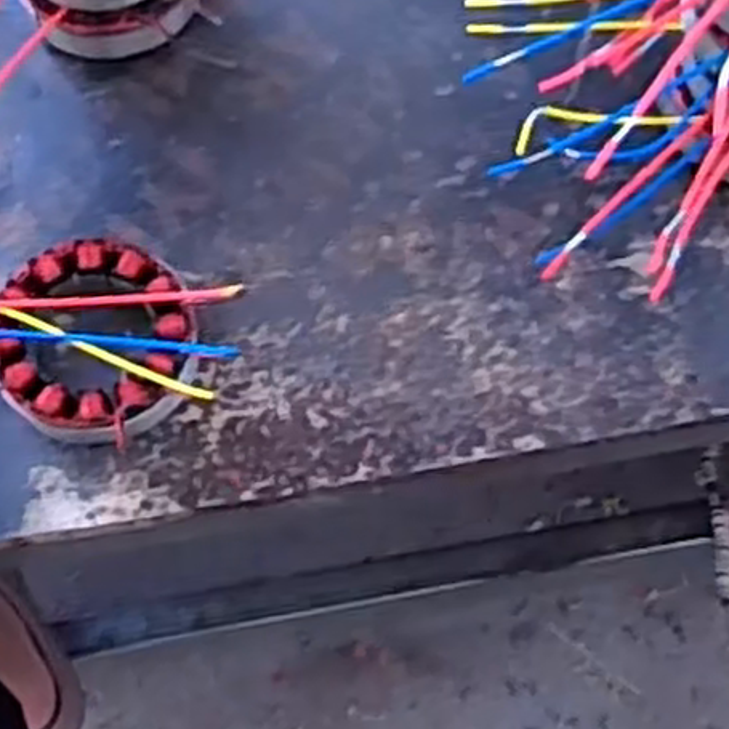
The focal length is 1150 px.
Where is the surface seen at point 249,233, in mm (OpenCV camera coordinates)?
(-53, -60, 530)

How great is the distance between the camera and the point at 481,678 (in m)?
0.999

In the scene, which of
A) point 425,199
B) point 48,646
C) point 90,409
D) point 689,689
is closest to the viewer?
point 90,409

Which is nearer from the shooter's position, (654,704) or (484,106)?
(484,106)

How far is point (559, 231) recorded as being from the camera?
1.739ft

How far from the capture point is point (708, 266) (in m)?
0.531

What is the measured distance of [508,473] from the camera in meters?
1.045

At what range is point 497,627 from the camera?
100.8cm

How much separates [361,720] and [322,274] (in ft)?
1.946

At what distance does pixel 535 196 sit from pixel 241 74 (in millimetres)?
156

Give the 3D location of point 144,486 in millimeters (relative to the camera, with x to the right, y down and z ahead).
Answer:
(-94, 52, 488)

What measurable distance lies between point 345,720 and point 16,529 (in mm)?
588

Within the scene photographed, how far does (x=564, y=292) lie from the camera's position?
0.524m

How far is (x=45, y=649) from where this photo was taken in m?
0.811

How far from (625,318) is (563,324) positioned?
29 millimetres

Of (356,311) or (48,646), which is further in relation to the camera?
(48,646)

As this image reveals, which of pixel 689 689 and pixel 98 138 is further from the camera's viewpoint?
pixel 689 689

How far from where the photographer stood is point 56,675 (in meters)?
0.812

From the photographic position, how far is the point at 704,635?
3.291ft

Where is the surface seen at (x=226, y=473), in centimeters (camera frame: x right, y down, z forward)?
(-6.0, 4.7, 49.4)

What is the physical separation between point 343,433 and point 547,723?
0.588 metres

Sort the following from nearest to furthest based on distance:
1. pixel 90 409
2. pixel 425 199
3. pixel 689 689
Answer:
pixel 90 409
pixel 425 199
pixel 689 689

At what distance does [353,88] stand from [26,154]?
15.8cm
